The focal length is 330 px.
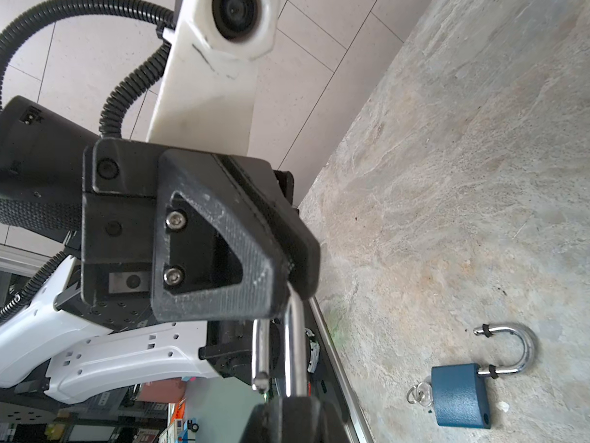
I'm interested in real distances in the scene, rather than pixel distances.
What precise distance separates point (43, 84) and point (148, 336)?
391 millimetres

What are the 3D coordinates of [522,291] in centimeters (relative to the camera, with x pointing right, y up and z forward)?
(18.3, -5.4, 26.6)

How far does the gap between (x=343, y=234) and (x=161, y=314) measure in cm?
36.5

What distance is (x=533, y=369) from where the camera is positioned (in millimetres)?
242

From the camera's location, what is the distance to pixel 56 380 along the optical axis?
33.5 centimetres

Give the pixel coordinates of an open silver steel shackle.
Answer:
(293, 327)

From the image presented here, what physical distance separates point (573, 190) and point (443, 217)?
108mm

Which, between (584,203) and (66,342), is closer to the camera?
(584,203)

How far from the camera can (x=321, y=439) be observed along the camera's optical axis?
69mm

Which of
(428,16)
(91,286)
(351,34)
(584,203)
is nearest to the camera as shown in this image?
(91,286)

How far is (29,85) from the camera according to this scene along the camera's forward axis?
47.4 cm

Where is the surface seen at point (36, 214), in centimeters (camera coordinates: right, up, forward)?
(-15.5, 0.4, 19.1)

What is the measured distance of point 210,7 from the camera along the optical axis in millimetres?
132

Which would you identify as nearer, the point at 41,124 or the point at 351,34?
the point at 41,124

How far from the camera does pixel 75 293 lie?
238 mm

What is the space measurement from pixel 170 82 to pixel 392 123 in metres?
0.383

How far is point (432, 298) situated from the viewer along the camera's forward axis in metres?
0.326

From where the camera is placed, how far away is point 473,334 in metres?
0.285
